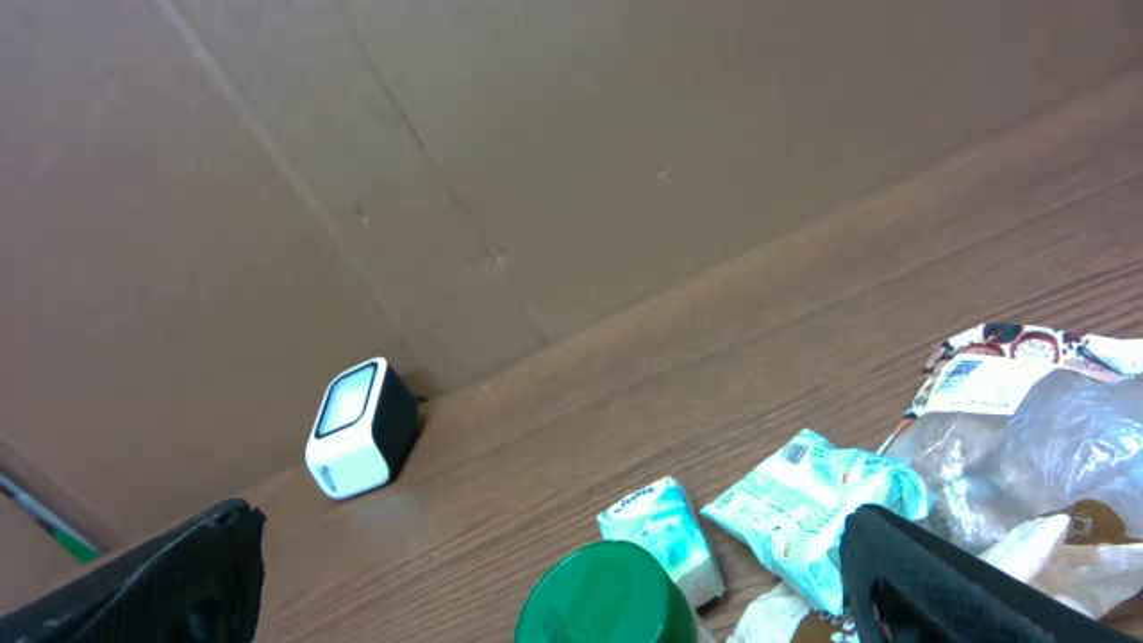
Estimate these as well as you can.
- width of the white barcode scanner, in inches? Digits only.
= 4.7
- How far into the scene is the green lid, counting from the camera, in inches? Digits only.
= 8.5
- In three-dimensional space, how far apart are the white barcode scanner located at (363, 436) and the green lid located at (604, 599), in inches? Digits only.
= 15.7
